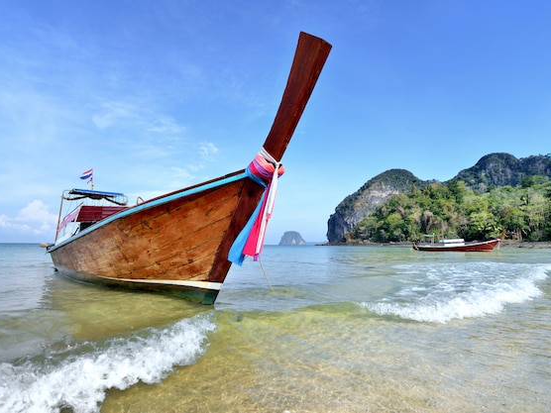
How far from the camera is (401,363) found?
2.99 meters

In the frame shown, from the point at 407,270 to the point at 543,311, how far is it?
26.7 feet

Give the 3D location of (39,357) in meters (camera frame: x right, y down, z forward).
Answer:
(-2.38, 1.52, 3.14)

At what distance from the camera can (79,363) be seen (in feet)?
9.31

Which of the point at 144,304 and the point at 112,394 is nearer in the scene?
the point at 112,394

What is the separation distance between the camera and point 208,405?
7.41ft

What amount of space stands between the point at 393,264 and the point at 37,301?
15319 mm

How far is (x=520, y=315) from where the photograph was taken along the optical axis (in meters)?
4.96

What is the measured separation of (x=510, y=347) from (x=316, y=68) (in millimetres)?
3896

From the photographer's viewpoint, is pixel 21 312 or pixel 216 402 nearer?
pixel 216 402

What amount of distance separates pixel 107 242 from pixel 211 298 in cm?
279

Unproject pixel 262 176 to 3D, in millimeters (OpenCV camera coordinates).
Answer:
(-197, -443, 4562)

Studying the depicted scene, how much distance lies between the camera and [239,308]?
5.81 m

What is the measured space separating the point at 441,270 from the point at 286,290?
27.8 ft

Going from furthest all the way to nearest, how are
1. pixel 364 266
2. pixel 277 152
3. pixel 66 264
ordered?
pixel 364 266 > pixel 66 264 > pixel 277 152

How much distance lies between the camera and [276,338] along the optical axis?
3.89 meters

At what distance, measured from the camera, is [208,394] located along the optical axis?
95.2 inches

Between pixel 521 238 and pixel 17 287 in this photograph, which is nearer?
pixel 17 287

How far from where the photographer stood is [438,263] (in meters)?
17.3

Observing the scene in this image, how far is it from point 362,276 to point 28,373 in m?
10.0

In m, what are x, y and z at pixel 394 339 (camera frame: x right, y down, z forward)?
(1.50, 1.67, 3.79)

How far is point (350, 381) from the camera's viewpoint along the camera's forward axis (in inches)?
103

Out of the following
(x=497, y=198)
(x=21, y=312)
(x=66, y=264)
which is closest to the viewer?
(x=21, y=312)
